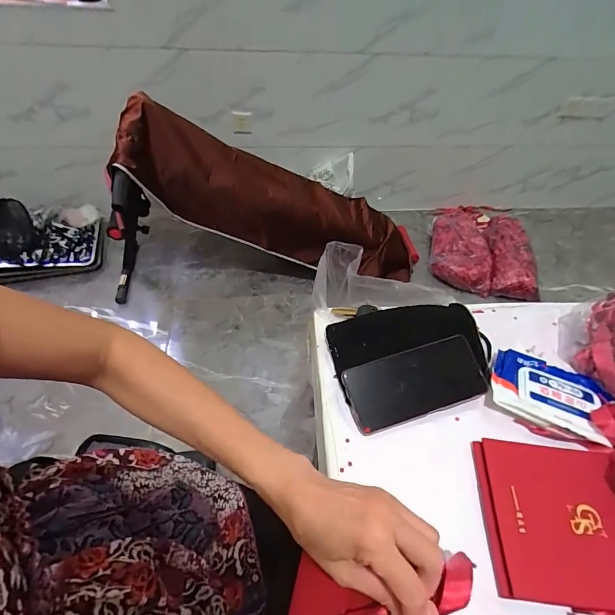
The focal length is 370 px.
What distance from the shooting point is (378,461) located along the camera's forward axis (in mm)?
406

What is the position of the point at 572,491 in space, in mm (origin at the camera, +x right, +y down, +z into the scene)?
(273, 189, 375)

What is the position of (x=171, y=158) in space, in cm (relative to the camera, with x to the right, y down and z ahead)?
(-49.2, -53.9, 132.2)

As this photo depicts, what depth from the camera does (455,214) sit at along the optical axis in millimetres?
1862

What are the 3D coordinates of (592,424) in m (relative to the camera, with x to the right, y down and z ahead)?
(0.325, 0.133, 0.417)

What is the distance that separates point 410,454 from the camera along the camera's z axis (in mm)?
410

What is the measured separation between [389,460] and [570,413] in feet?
0.728

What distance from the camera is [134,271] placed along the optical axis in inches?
65.64

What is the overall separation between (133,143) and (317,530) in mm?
1409

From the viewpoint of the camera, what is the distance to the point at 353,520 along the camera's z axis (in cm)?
26.0

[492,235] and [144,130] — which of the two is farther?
[492,235]

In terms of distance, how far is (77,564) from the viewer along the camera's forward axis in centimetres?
32.9

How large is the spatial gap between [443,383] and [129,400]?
340 millimetres

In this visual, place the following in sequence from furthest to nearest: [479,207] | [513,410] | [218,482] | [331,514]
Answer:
[479,207] > [218,482] > [513,410] > [331,514]

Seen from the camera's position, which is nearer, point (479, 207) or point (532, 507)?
point (532, 507)

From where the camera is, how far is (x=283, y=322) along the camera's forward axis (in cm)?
153.3

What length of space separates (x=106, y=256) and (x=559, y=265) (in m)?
2.214

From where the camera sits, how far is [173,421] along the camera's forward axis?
33.0cm

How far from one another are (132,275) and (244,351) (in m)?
0.657

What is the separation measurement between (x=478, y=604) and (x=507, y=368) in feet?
0.839

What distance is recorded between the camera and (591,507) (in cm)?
36.8

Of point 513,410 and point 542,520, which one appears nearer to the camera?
point 542,520

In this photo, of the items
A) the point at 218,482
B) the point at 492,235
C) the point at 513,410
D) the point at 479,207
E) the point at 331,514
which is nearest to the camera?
the point at 331,514
